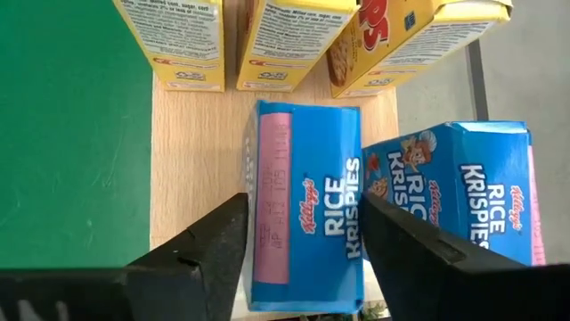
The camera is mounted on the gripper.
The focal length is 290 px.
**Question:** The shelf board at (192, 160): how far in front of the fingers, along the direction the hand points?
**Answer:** Roughly 102mm.

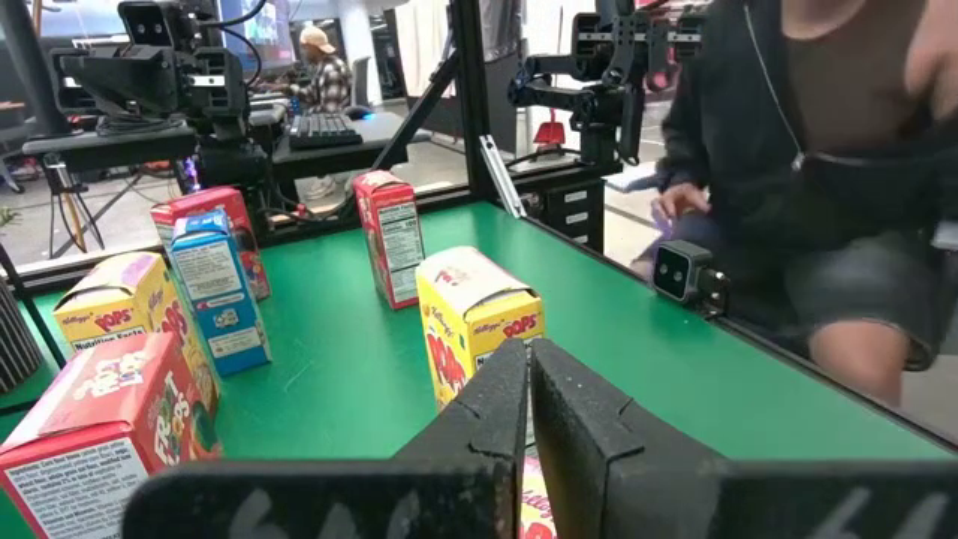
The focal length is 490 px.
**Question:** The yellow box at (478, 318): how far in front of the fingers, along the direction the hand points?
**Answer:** Roughly 100mm.

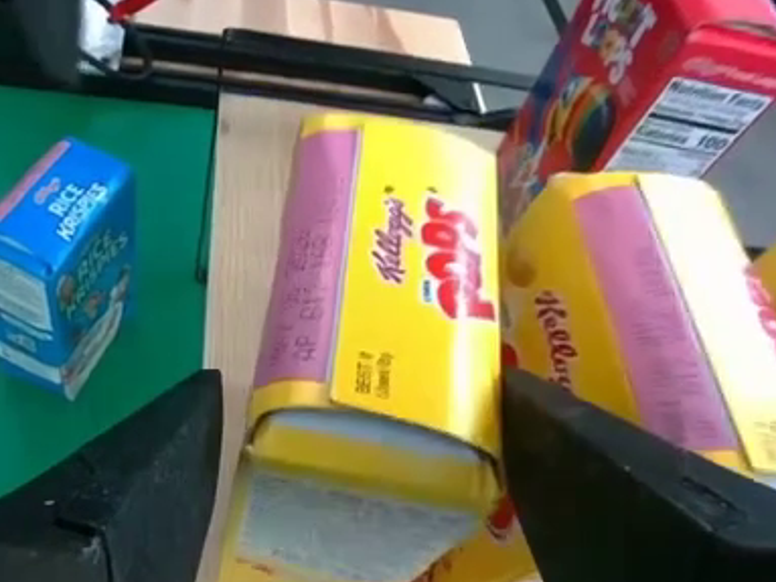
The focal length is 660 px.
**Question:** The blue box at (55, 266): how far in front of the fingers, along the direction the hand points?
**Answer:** Roughly 160mm.

